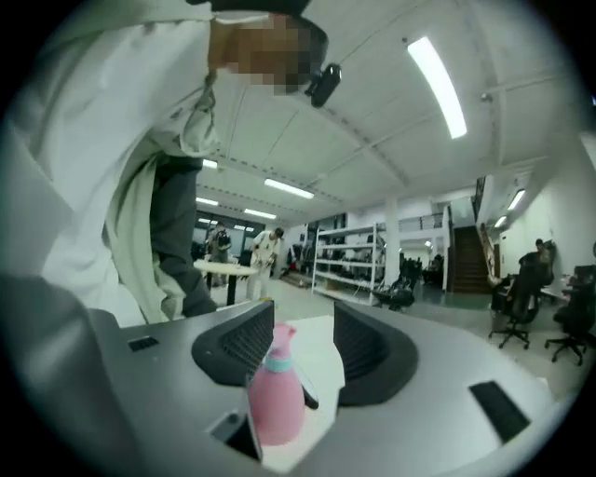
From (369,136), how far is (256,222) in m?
4.494

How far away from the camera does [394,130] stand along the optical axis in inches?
55.96

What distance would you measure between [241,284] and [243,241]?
1.953 metres

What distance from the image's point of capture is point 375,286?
2.491m

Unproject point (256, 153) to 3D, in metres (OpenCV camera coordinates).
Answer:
(-0.780, -1.467, 2.247)

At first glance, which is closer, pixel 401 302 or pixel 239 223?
pixel 401 302

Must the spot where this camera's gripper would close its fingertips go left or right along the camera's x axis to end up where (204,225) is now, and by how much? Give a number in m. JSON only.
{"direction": "left", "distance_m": 3.348}

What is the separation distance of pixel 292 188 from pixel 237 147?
53.42 inches

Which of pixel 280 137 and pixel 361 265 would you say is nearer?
pixel 280 137

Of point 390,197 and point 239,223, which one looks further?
point 239,223

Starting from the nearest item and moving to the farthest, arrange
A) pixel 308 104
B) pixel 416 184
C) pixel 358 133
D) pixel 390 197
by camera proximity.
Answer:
pixel 308 104 → pixel 358 133 → pixel 416 184 → pixel 390 197

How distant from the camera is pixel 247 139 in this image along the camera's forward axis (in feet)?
6.325

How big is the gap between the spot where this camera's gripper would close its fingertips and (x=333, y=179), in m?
3.072

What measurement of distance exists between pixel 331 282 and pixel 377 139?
10.598 feet

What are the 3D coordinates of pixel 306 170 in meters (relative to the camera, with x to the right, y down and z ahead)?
(0.129, -1.288, 2.663)

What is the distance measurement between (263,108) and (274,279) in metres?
4.814

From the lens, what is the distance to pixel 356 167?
7.626 feet

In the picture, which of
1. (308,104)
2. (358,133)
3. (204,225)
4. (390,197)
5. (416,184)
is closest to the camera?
(308,104)

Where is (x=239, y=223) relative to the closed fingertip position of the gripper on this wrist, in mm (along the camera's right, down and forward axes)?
(-2238, -515, 4875)

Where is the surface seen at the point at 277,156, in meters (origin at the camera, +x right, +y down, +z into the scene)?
(-0.416, -1.420, 2.308)

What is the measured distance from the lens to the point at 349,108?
129.7 cm

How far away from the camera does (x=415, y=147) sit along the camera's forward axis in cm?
155.8

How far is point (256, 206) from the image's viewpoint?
14.594 feet

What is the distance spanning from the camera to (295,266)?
5.285 meters

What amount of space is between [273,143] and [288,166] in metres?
0.602

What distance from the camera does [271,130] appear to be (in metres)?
1.779

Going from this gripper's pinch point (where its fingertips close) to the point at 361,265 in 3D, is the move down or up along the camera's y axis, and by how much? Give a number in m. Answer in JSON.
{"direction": "down", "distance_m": 0.603}
